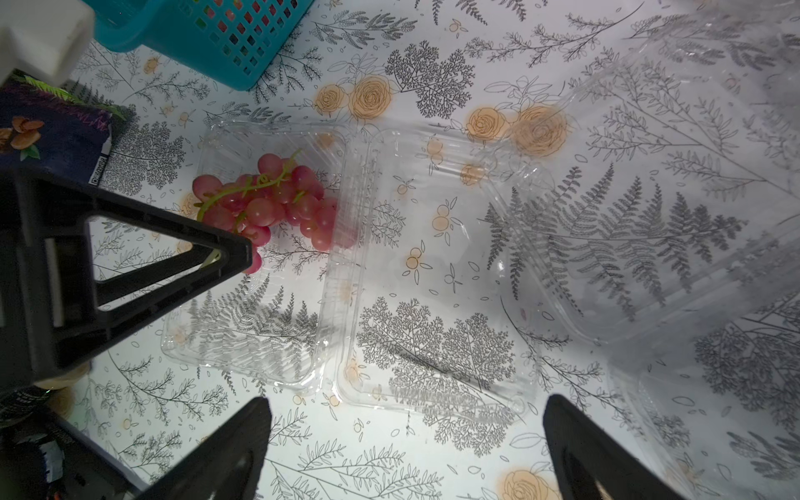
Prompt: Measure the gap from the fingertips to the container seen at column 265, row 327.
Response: Roughly 0.198 m.

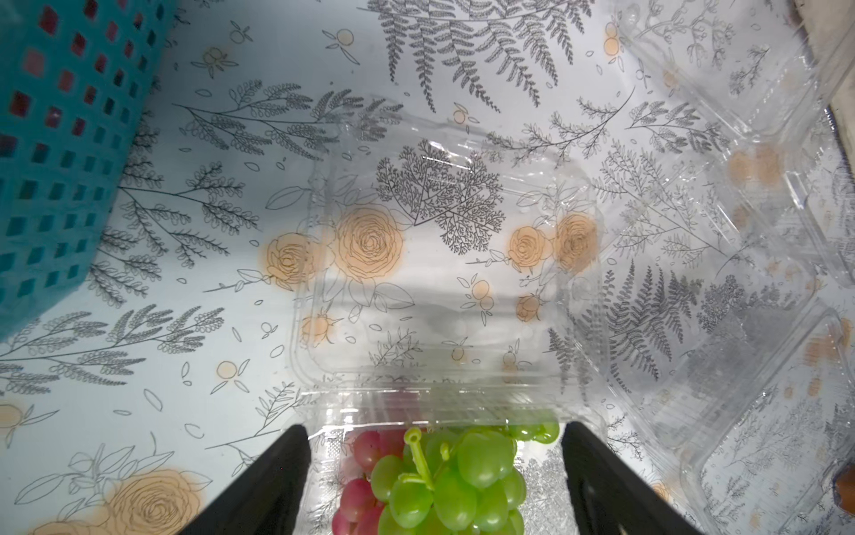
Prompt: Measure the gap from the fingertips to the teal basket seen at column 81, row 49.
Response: Roughly 0.168 m.

